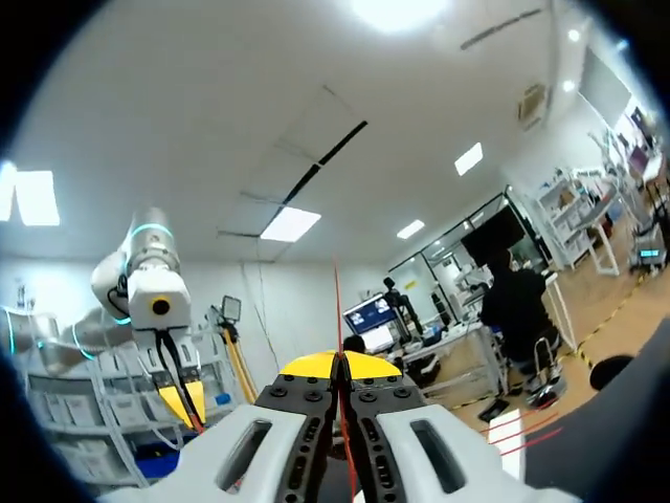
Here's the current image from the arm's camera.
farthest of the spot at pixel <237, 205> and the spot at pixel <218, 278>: spot at pixel <218, 278>
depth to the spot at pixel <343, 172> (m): 2.2
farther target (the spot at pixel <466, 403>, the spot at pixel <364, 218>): spot at pixel <364, 218>
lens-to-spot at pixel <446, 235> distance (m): 5.4
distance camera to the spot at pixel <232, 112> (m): 1.1
